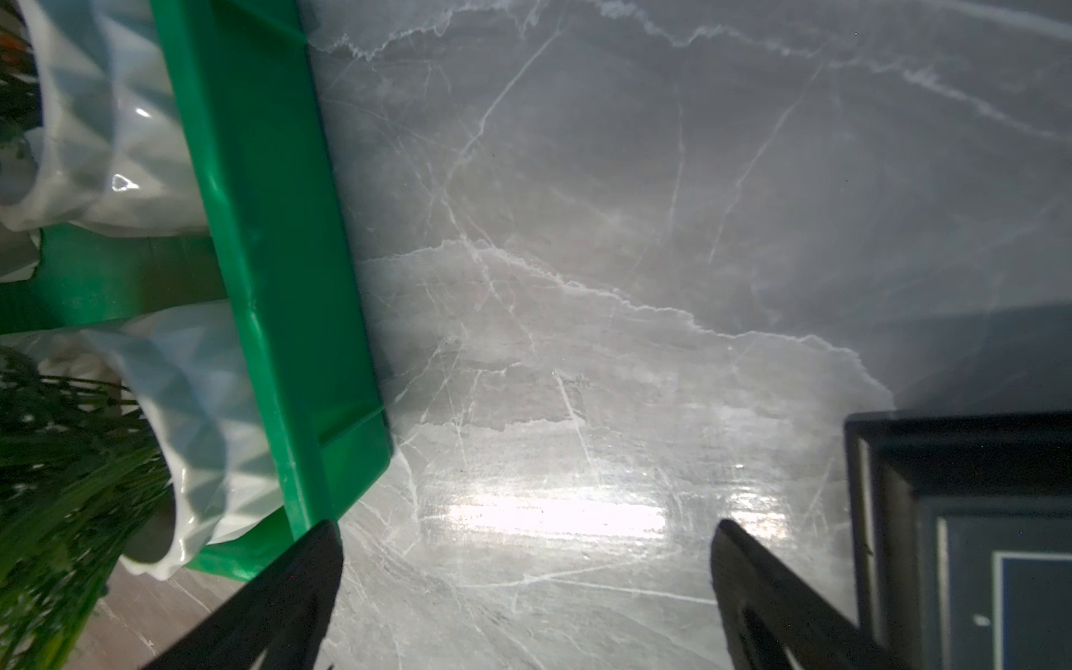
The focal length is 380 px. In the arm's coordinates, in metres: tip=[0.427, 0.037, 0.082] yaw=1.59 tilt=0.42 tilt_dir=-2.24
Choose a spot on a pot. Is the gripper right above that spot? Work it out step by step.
Pot: at (113, 182)
Where the gripper would land: (580, 423)
Error right in the image ≈ -0.138 m
Error up in the image ≈ 0.086 m
Image right, in the arm's axes = (cos(yaw), sin(yaw)) = (cos(1.59), sin(1.59)) = (-0.019, 1.000)
Image up, in the arm's axes = (-sin(yaw), cos(yaw)) = (-1.000, -0.019)
Move = error right × image right + error up × image up = -0.138 × (-0.019, 1.000) + 0.086 × (-1.000, -0.019) = (-0.083, -0.140) m
Target = tip + move = (0.427, 0.037) + (-0.083, -0.140) = (0.344, -0.103) m
Length of the move = √((-0.083)² + (-0.140)²) = 0.163 m
Lined up (within 0.02 m)? 0.163 ≥ 0.02, so no
